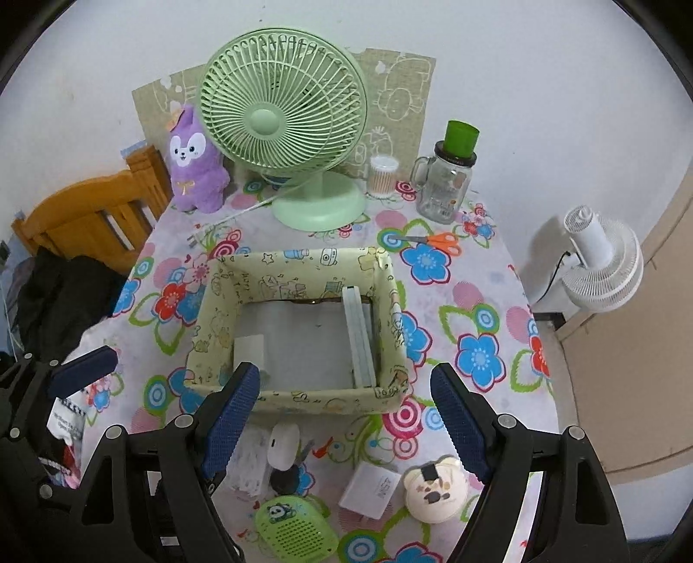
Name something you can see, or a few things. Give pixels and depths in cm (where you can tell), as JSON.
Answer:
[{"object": "wooden chair", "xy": [85, 216]}, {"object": "pale yellow patterned box", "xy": [304, 396], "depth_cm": 19.9}, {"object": "long white bar", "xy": [360, 337], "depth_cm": 28.1}, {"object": "white card box", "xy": [370, 489], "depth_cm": 21.4}, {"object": "small white block", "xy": [251, 347], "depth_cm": 28.9}, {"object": "green panda case", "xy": [293, 531]}]

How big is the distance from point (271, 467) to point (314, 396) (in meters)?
0.123

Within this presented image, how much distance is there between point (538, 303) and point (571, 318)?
252mm

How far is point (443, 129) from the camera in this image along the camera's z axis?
431 millimetres

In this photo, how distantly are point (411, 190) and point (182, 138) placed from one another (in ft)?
1.547

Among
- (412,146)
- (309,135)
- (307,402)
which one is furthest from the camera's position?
(412,146)

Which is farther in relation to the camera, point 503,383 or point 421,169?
point 421,169

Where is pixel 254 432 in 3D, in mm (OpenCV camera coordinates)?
(-98, 148, 251)

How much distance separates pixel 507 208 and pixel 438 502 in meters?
0.675

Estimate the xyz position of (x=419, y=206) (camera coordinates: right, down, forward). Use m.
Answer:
(0.140, -0.166, 0.462)

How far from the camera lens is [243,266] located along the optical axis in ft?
0.934

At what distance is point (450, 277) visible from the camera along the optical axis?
15.41 inches

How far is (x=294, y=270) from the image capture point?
29.3 cm

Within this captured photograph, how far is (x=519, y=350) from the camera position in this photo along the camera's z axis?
12.79 inches

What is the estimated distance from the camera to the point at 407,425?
275 mm

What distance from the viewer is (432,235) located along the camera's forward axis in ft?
1.443

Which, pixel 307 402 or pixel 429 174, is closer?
pixel 307 402

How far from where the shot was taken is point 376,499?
0.208 meters
